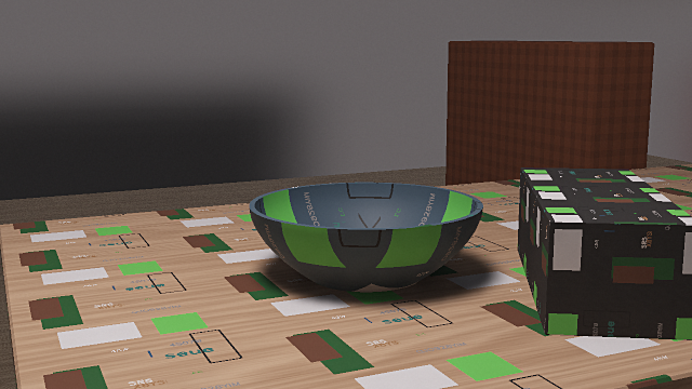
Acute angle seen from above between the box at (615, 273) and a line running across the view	83°
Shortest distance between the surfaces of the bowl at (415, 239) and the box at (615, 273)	0.039 m
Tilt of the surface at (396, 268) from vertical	42°
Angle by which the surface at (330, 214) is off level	55°
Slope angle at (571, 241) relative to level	90°
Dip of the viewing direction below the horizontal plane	11°
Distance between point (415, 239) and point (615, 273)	0.146 m
